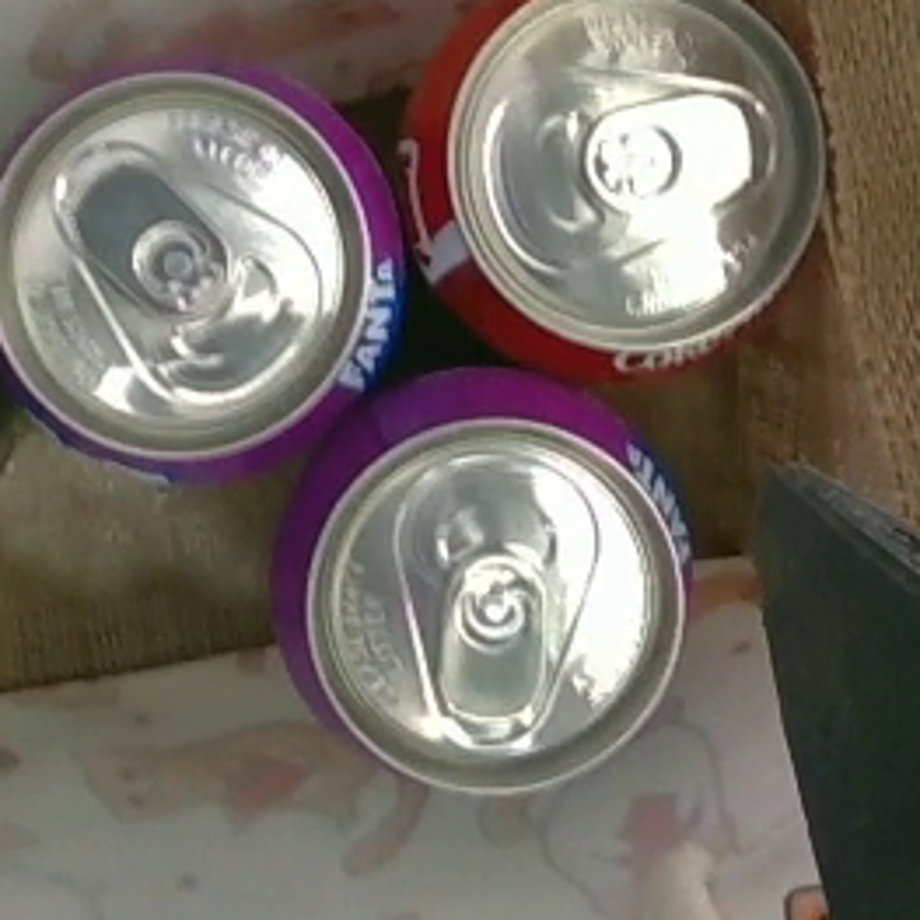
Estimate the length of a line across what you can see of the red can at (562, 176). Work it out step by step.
True span ~ 6.0 cm
Edge pixels: (406, 203), (820, 134)
Span in pixels = sqrt((820 - 406)**2 + (203 - 134)**2) = 420 px
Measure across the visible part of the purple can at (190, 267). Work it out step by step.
True span ~ 5.9 cm
Edge pixels: (175, 66), (207, 478)
Span in pixels = sqrt((207 - 175)**2 + (478 - 66)**2) = 413 px
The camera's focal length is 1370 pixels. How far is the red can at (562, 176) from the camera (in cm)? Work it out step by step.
Depth = focal length * true span / span in pixels = 1370 * 6.0 / 420 = 19.6 cm
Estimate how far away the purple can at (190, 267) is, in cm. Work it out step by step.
Depth = focal length * true span / span in pixels = 1370 * 5.9 / 413 = 19.6 cm
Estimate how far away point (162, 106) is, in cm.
19.4
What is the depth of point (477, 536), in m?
0.20
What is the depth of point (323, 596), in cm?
19.4
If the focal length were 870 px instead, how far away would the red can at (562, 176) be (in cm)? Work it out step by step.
Depth = focal length * true span / span in pixels = 870 * 6.0 / 420 = 12.4 cm
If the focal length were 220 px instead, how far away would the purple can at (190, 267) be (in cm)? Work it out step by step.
Depth = focal length * true span / span in pixels = 220 * 5.9 / 413 = 3.1 cm
